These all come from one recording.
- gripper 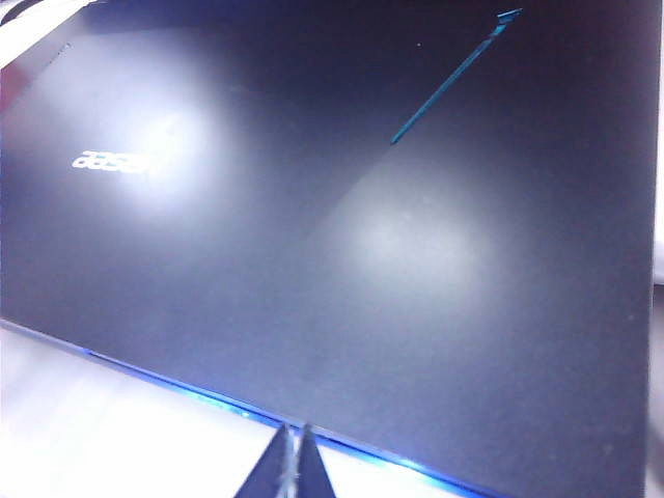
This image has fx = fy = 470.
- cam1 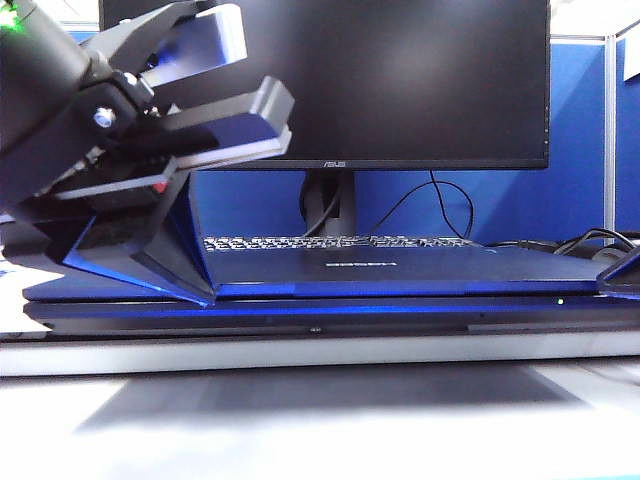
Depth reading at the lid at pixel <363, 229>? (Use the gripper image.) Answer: About 134 mm.
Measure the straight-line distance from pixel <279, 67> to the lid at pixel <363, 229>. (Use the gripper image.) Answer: About 114 mm.
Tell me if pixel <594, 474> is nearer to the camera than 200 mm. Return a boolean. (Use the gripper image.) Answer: True
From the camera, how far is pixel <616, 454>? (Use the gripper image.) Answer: About 83 mm.
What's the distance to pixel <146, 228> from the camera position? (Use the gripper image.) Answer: About 161 mm.
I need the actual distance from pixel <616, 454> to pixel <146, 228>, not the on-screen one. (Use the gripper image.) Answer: About 145 mm.
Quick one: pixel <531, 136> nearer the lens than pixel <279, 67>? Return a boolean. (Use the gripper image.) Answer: True
